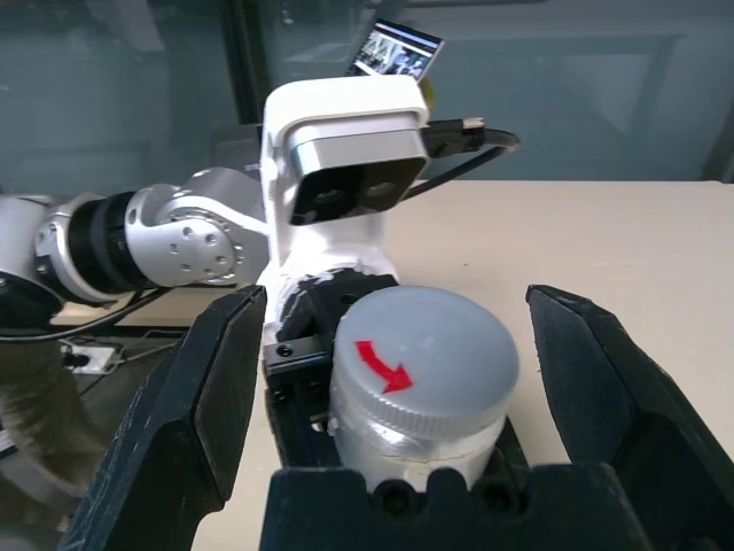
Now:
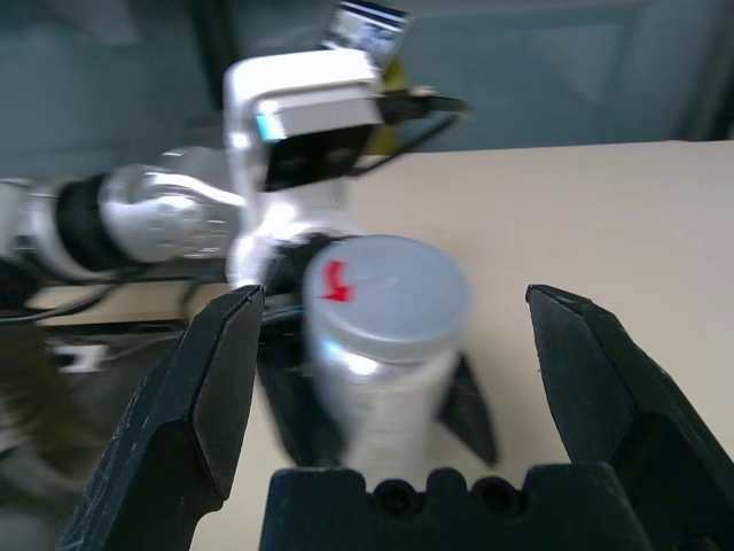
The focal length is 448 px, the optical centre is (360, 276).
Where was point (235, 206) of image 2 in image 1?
[260, 233]
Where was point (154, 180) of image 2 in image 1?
[178, 202]
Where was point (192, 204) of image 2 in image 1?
[215, 229]
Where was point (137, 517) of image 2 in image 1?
on the gripper
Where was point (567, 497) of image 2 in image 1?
on the gripper
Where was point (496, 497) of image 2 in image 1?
on the gripper
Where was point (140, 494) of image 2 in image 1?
on the gripper
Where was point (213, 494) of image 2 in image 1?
on the gripper
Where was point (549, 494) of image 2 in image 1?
on the gripper
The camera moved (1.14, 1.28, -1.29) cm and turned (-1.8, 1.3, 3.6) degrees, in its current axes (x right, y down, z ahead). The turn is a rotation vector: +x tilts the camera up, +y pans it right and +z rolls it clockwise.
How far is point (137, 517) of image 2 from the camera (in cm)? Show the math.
In image 1: it moves with the camera, so can't triangulate
Estimated depth ≈ 6.4 cm
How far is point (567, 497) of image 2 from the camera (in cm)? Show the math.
In image 1: it moves with the camera, so can't triangulate
Estimated depth ≈ 5.8 cm
